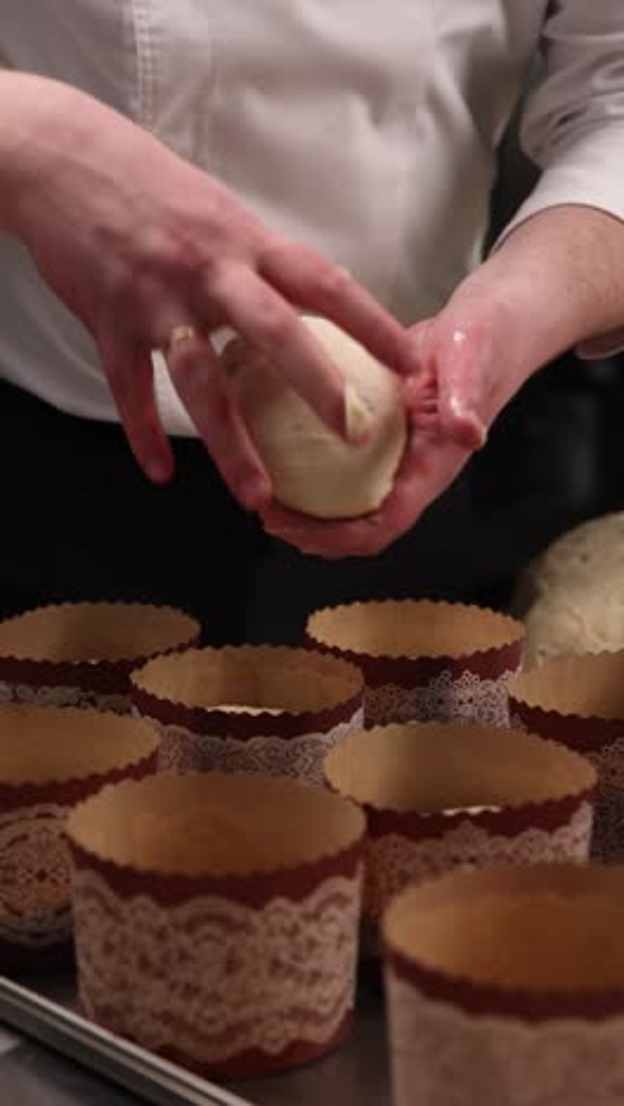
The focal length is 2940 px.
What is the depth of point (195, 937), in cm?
123.0
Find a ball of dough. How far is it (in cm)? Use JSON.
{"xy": [310, 440], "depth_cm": 144.6}
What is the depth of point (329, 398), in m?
1.342
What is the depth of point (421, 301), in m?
1.836
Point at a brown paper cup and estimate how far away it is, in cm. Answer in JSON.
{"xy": [218, 918], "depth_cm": 122.6}
